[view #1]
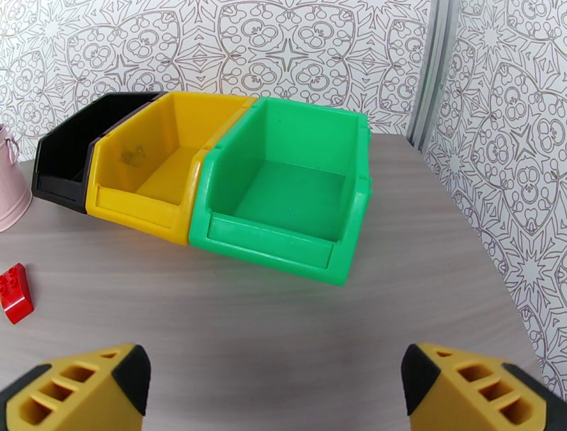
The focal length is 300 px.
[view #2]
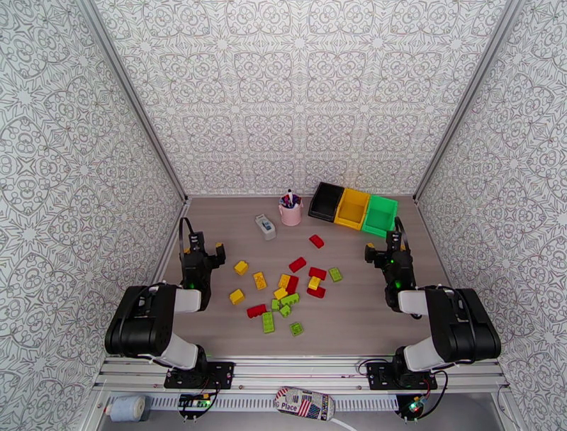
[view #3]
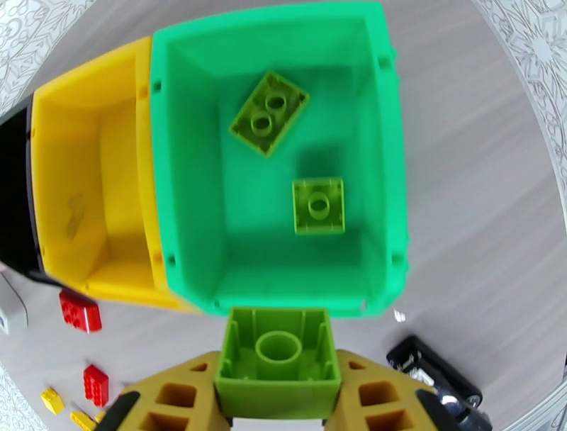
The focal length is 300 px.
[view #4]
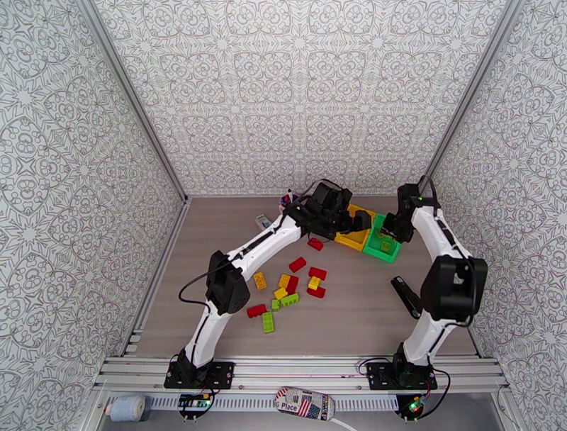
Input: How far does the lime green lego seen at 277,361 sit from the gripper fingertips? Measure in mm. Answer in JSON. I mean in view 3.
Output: {"result_mm": 17}
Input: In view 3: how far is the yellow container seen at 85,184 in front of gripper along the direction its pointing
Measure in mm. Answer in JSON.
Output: {"result_mm": 141}
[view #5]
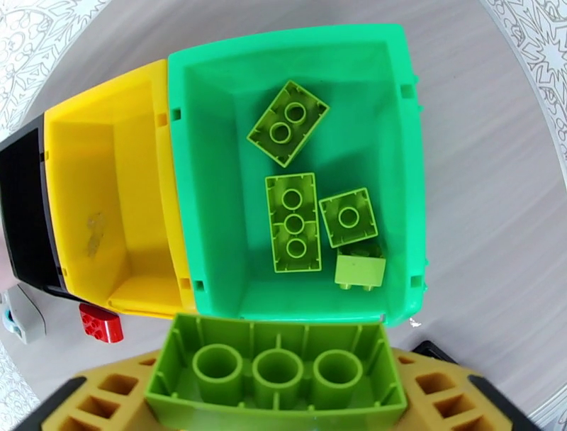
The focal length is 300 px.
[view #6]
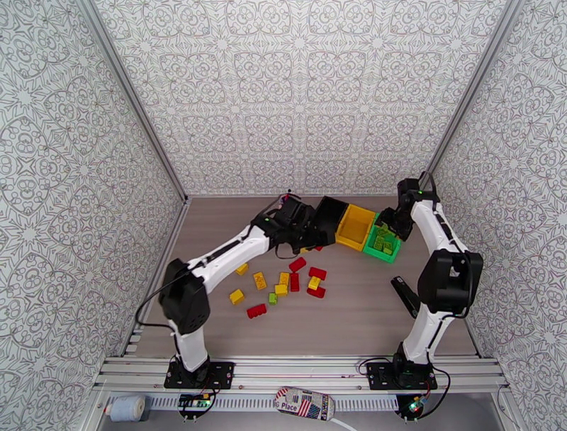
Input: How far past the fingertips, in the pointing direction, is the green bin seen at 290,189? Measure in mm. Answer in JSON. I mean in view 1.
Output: {"result_mm": 239}
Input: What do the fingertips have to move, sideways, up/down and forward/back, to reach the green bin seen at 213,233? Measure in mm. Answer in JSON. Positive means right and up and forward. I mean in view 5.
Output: {"right_mm": -39, "up_mm": 4, "forward_mm": 81}
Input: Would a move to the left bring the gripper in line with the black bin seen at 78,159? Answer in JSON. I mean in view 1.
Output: {"result": true}
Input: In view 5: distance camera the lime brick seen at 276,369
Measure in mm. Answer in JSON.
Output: {"result_mm": 69}
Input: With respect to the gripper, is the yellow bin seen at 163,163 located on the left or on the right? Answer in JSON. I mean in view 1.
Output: {"result": "left"}
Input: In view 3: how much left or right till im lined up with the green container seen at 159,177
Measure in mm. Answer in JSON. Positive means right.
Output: {"right_mm": -62}
